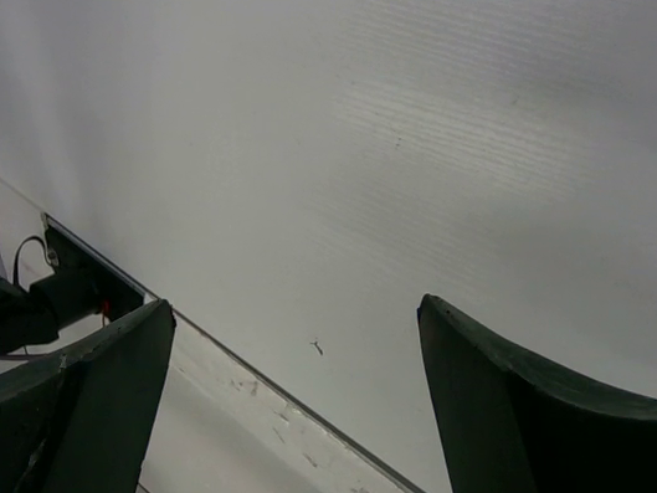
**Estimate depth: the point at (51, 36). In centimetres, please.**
~43.1 centimetres

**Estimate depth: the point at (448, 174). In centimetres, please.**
~25.2 centimetres

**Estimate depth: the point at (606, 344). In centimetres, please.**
~23.8 centimetres

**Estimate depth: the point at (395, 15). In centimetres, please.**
~23.5 centimetres

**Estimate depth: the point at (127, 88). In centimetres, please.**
~39.1 centimetres

